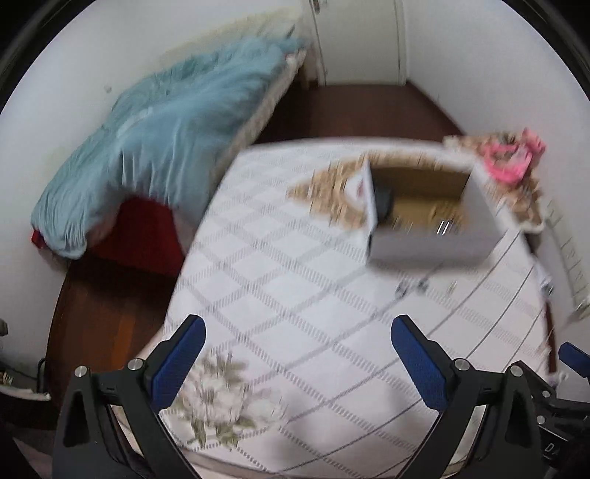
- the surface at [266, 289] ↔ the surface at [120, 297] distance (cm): 107.2
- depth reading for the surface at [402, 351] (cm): 9.6
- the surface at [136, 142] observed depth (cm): 32.2
